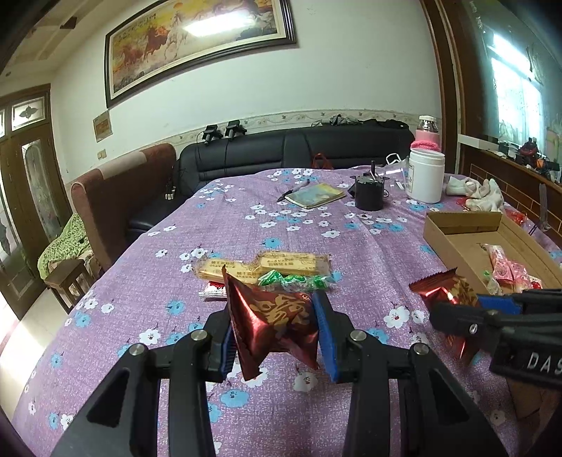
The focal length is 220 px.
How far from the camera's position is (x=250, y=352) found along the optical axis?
8.1 cm

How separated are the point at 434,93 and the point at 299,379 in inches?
82.44

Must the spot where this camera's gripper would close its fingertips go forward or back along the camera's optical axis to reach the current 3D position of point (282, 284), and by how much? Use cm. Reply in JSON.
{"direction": "forward", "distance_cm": 8.9}

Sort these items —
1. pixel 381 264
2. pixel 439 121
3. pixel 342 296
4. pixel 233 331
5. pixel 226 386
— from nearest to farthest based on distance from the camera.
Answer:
pixel 233 331 < pixel 226 386 < pixel 342 296 < pixel 381 264 < pixel 439 121

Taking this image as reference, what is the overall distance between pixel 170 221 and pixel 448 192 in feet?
2.082

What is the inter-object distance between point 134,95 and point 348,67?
1.890m

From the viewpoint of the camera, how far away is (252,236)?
0.331 meters

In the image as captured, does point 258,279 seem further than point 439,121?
No

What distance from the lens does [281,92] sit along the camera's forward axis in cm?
136.4

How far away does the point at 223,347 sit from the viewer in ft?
0.240

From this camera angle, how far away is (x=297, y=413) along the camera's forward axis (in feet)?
0.375

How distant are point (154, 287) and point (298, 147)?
1300mm

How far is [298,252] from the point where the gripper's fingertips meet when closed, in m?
0.153

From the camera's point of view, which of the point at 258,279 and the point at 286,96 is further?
the point at 286,96

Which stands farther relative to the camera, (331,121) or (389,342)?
(331,121)

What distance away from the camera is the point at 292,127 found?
58.77 inches

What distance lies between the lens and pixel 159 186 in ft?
4.562

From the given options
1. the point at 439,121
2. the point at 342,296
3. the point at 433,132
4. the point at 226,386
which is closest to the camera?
the point at 226,386

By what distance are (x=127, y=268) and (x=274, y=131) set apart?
142.3 centimetres

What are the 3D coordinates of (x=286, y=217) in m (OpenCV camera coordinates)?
(0.013, -0.035, 0.383)

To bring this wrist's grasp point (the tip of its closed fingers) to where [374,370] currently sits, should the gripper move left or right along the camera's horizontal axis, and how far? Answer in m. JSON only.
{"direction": "right", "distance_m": 0.032}

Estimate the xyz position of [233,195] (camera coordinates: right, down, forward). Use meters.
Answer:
(-0.114, -0.104, 0.526)

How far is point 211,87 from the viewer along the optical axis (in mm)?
1362

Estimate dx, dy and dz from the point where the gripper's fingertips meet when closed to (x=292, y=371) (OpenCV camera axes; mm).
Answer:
(11, 70, 16)

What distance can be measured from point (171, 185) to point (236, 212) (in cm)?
131.0

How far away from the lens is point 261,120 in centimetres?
148.9

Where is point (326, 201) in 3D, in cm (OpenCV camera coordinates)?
(9.6, -7.2, 42.2)
